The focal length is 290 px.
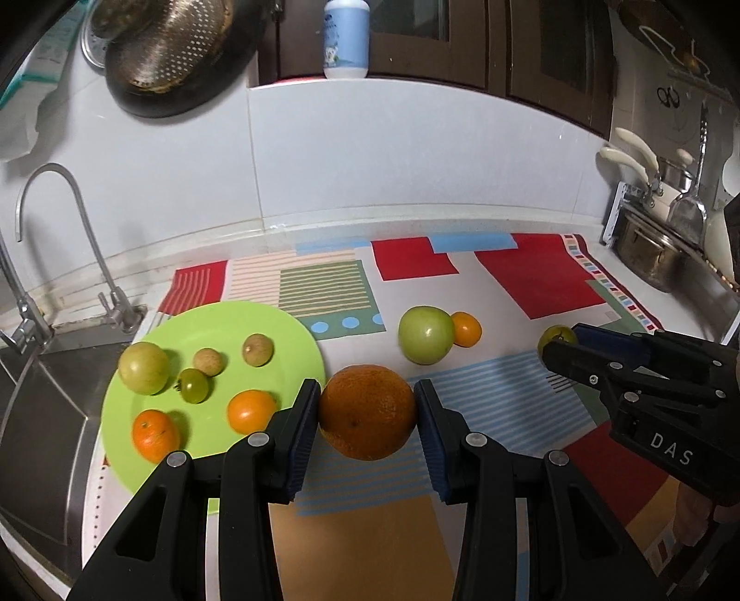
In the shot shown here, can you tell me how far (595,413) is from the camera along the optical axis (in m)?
0.192

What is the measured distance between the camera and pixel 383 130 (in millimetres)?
321

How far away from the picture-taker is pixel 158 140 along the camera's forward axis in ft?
0.817

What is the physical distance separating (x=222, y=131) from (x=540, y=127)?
0.489 m

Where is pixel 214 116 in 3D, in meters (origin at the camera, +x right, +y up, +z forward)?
(-0.192, 0.251, 0.257)

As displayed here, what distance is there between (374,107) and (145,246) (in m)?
0.395

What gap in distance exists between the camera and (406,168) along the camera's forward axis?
1.192 feet

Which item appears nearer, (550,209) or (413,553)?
(413,553)

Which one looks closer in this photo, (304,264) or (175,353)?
(175,353)

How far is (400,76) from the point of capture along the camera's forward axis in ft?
1.053

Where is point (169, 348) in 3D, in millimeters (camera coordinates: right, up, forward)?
(-206, -36, 244)

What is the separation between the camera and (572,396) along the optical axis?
0.688 ft

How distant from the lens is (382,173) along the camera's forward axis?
14.26 inches

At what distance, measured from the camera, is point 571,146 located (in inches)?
14.15

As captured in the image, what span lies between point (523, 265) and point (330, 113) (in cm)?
34.7

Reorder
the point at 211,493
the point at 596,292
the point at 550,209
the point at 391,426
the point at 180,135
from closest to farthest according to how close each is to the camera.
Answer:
the point at 211,493 → the point at 391,426 → the point at 180,135 → the point at 596,292 → the point at 550,209

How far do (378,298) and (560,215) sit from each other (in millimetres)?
440

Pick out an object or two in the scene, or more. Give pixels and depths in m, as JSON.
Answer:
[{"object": "patterned mat", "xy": [532, 411], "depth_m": 0.204}, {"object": "green plate", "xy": [278, 323], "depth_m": 0.263}]
